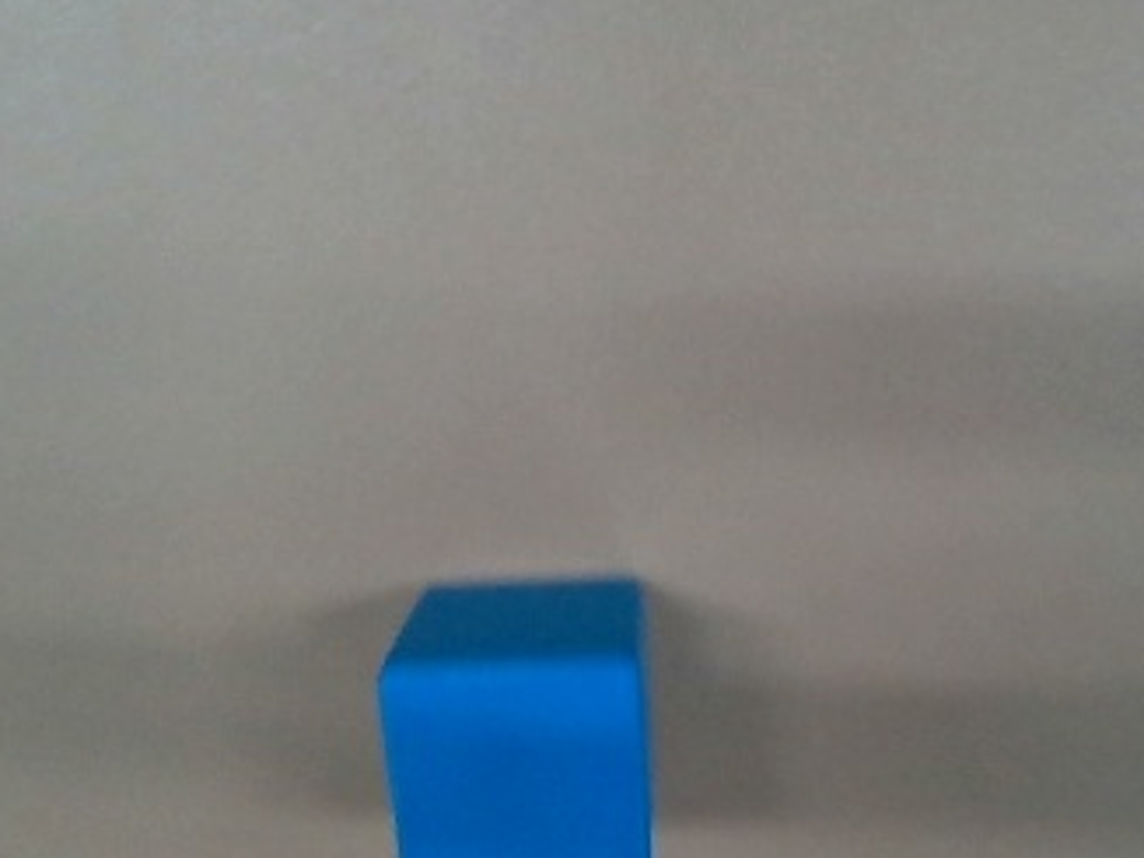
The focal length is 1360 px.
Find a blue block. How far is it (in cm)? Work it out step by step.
Location: (512, 684)
Edge pixels: (388, 745), (646, 735)
Size in the image = √((646 - 388)² + (745 - 735)²) = 258 px
Physical size ≈ 4.9 cm
Depth = focal length × physical size / size in the image = 1360 × 4.9 / 258 = 25.8 cm
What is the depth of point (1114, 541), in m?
0.297
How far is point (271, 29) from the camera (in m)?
0.267
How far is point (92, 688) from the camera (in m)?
0.305
